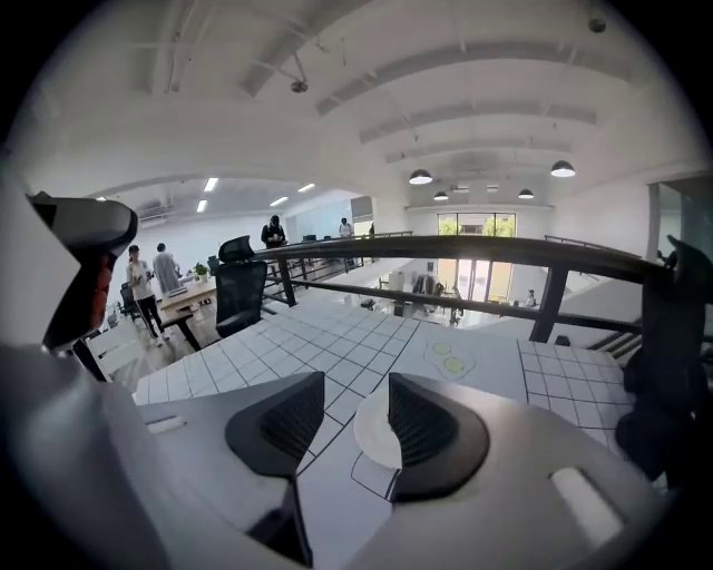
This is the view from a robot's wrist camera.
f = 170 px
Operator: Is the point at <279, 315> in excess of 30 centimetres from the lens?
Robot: yes
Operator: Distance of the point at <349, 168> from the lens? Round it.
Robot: 364 centimetres
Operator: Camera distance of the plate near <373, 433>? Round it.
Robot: 21 centimetres
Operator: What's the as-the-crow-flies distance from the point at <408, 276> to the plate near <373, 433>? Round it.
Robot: 732 centimetres
